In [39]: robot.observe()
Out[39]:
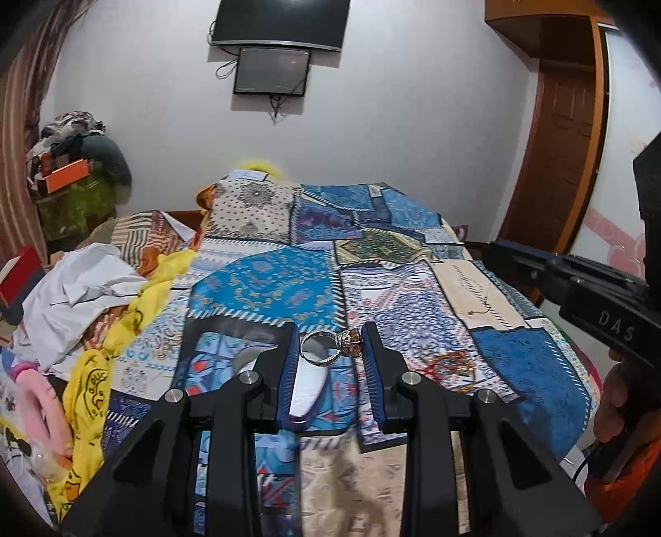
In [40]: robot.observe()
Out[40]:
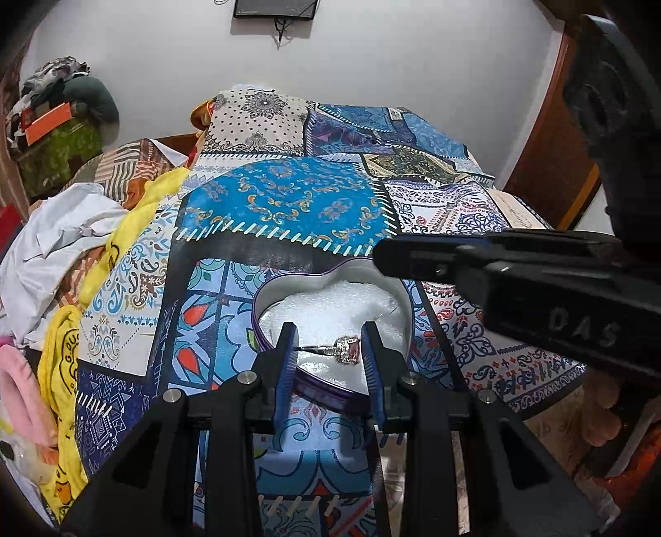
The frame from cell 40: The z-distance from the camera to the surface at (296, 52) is 0.97 m.
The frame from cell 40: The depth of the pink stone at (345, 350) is 0.14 m.
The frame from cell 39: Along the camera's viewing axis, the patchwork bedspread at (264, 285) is 0.38 m out.
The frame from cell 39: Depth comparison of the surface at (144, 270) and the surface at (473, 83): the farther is the surface at (473, 83).
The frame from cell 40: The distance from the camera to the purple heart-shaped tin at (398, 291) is 0.17 m.
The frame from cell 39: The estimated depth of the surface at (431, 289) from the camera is 0.37 m.
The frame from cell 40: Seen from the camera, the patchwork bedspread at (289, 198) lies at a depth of 0.27 m.
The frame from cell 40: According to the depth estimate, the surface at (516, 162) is 1.66 m from the camera.
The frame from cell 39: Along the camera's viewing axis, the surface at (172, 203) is 1.38 m out.
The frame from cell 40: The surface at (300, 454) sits 0.11 m from the camera.
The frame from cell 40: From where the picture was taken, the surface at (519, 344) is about 0.14 m away.
